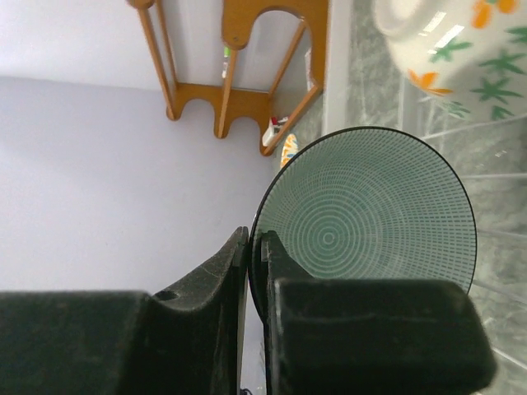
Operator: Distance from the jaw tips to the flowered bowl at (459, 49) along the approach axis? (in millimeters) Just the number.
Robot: 41
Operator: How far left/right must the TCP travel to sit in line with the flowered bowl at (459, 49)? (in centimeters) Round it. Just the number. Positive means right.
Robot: +8
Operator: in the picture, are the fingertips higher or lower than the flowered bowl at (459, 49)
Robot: lower
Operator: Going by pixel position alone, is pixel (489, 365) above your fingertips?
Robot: no
